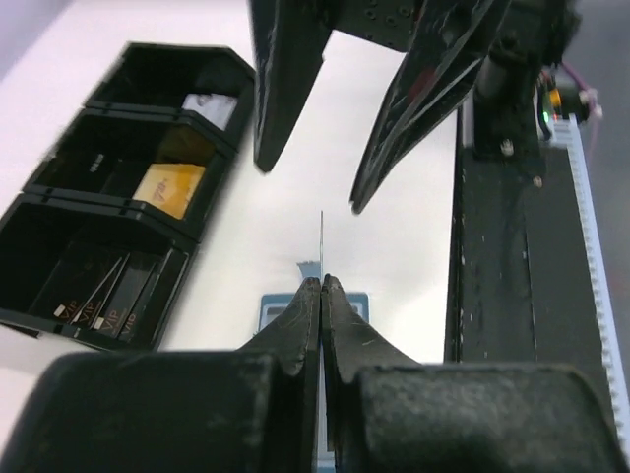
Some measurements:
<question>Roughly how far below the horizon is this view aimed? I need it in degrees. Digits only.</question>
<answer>58</answer>
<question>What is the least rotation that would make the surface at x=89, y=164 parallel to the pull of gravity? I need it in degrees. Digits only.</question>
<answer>4</answer>
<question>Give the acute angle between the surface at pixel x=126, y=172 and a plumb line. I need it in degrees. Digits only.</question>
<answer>88</answer>
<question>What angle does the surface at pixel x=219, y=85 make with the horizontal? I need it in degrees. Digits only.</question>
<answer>85</answer>
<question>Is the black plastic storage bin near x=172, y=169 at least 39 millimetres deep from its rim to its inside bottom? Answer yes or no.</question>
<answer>Yes</answer>
